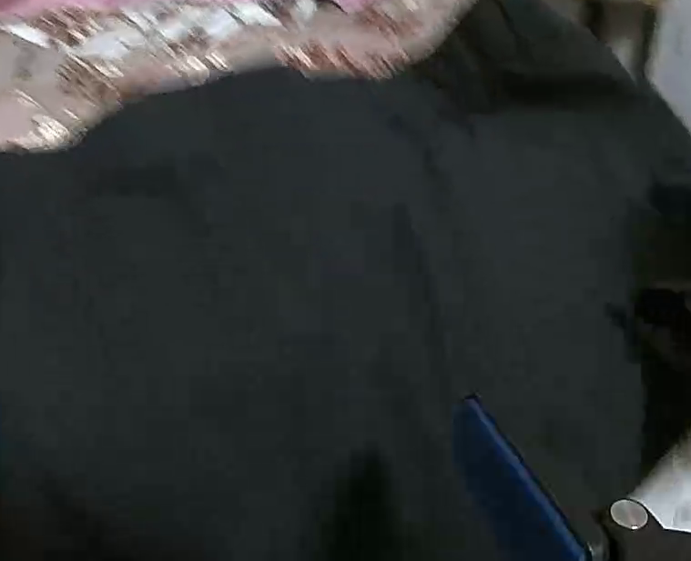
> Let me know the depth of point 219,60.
~1.9 feet
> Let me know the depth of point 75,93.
~1.9 feet
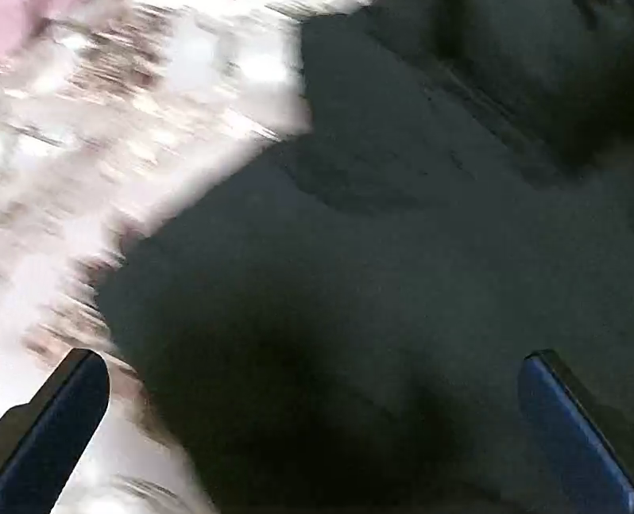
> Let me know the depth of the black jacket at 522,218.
~0.8 feet
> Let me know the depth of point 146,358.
~0.8 feet
